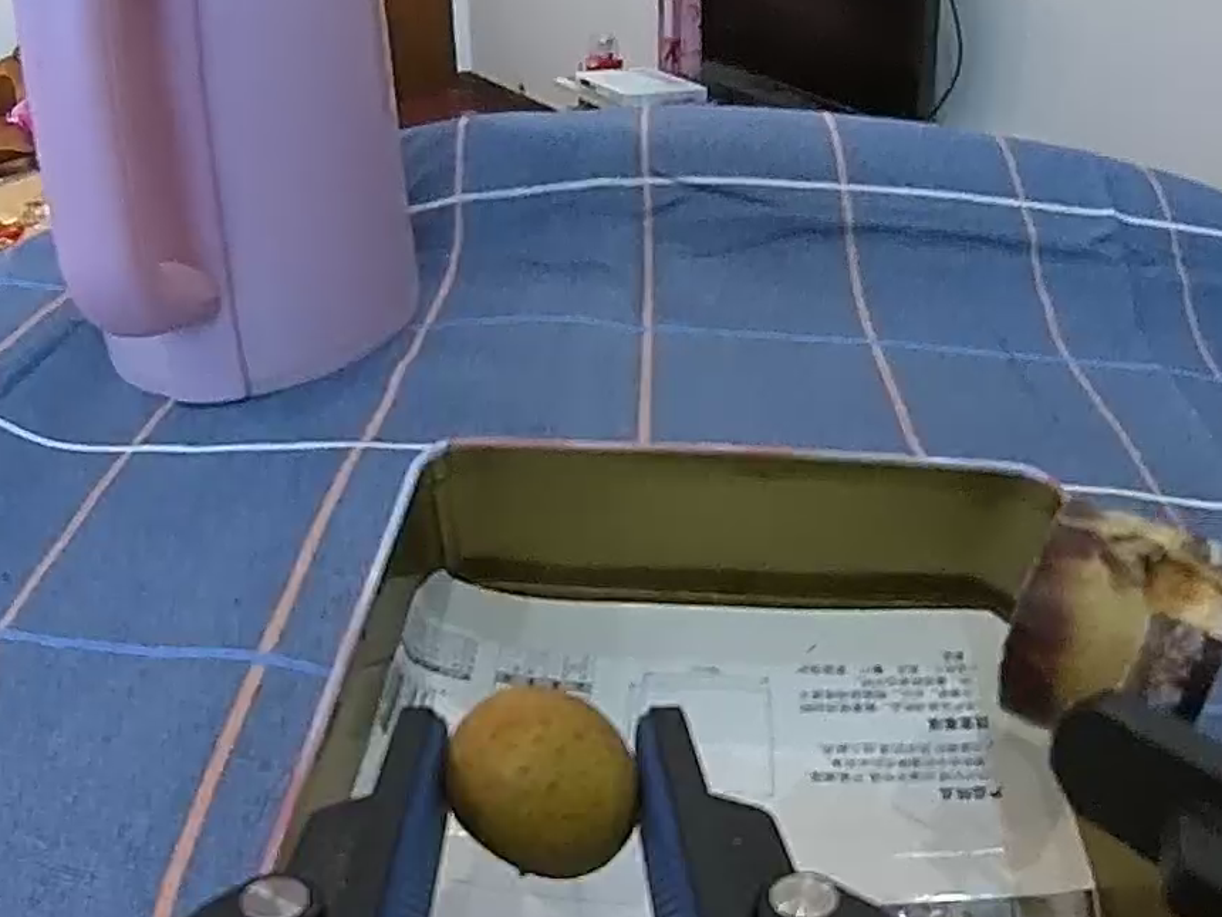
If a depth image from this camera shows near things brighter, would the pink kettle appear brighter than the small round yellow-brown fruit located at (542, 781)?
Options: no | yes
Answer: no
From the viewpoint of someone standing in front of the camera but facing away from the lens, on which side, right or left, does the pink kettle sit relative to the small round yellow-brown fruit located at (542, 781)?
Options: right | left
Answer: left
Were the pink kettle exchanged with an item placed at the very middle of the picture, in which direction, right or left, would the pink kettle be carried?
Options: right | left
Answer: right
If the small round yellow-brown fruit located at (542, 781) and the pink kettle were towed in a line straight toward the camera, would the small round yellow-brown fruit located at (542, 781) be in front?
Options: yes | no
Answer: yes
